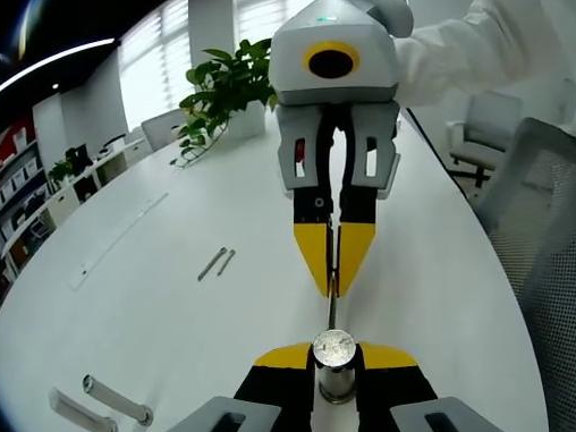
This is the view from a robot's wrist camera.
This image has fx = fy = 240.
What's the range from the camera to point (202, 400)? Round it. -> 13 cm
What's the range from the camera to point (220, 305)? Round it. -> 20 cm
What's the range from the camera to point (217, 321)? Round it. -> 19 cm
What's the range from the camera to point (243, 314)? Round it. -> 19 cm
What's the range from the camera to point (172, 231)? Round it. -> 34 cm
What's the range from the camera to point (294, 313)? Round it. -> 18 cm
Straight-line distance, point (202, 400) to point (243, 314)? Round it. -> 8 cm
